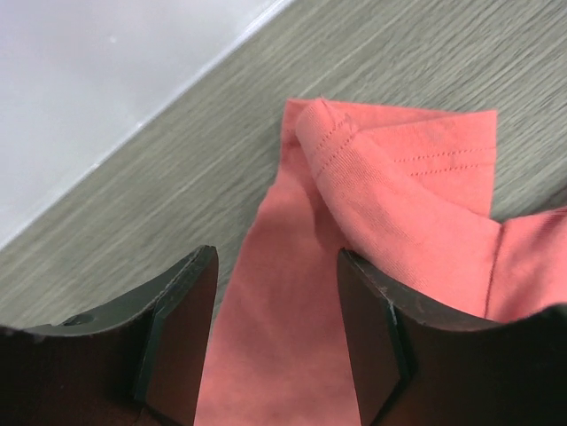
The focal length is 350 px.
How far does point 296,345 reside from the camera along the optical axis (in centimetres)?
15.6

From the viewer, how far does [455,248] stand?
131 millimetres

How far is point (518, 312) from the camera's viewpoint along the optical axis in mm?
125

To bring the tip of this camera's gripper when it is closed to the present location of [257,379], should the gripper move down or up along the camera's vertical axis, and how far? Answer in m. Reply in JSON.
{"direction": "down", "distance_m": 0.057}

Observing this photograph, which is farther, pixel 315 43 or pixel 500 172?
pixel 315 43

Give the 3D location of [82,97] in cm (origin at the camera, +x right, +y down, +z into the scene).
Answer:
(-10.7, -6.2, 18.3)

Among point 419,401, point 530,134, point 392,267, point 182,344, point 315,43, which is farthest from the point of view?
point 315,43

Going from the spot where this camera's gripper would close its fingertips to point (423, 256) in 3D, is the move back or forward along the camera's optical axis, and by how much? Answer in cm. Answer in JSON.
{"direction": "back", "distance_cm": 2.3}

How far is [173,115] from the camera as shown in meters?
0.181

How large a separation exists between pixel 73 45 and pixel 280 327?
7.07 inches

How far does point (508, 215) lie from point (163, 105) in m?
0.172

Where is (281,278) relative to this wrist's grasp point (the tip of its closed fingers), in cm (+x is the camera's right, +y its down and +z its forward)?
(0.2, 1.1, 1.0)

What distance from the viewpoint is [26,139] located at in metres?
0.184

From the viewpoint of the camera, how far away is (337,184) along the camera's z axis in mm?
132

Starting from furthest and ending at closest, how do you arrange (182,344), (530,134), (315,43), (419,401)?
(315,43), (530,134), (182,344), (419,401)

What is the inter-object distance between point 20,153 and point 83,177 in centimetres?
3.4

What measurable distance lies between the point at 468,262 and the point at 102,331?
12.4 cm

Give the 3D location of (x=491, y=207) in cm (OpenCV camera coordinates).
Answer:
(8.7, -0.3, 14.6)

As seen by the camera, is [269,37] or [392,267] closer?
[392,267]

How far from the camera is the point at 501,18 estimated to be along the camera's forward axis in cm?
15.4

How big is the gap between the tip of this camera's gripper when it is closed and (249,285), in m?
0.023

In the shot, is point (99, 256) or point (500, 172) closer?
point (500, 172)

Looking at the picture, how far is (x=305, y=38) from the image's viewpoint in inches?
6.75

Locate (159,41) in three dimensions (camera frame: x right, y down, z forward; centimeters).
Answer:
(-6.6, -9.1, 18.1)

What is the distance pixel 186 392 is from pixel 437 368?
7.7 cm

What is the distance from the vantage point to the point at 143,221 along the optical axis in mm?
178

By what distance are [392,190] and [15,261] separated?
202 mm
